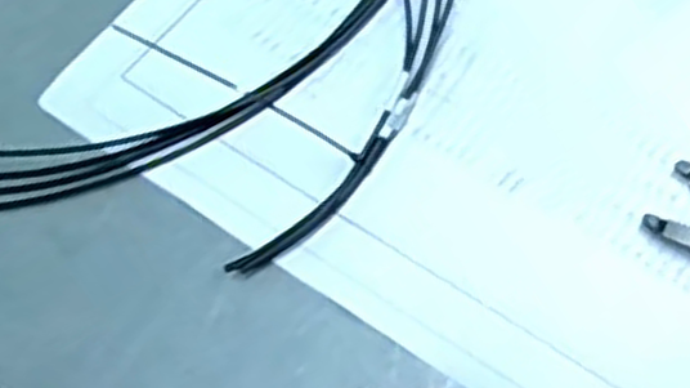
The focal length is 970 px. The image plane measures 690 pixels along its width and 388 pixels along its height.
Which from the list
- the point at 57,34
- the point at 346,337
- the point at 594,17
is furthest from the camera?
the point at 57,34

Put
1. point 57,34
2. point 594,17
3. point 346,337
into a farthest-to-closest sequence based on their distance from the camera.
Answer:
1. point 57,34
2. point 594,17
3. point 346,337

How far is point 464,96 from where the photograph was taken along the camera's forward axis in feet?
1.493

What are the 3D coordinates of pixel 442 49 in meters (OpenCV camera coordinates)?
(0.047, -0.070, 0.469)

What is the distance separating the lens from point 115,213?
18.12 inches

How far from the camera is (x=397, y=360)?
0.404 m

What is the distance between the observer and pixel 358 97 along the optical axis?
1.496 feet

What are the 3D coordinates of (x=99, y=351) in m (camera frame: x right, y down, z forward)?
(-0.100, 0.064, 0.428)

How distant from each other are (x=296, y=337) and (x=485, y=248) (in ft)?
0.287

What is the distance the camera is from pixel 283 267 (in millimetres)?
433

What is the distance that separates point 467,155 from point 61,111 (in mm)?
198

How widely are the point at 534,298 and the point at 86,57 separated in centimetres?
25.1

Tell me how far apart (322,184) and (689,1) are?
0.198m

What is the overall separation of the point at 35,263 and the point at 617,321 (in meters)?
0.253

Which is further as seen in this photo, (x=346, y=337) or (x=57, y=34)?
(x=57, y=34)

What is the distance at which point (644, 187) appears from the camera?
0.415 m

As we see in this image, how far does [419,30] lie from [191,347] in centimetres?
17.9

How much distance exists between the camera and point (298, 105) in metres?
0.464

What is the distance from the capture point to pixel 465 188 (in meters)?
0.432

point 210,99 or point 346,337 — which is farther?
point 210,99

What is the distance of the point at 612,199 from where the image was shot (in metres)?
0.415

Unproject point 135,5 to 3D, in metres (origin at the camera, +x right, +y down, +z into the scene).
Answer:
(-0.107, -0.098, 0.515)
